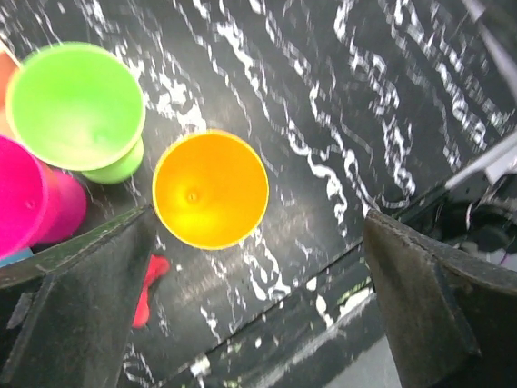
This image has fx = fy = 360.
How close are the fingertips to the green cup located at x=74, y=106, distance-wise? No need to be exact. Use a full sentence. The green cup located at x=74, y=106 is located 8 inches from the end effector's fingertips.
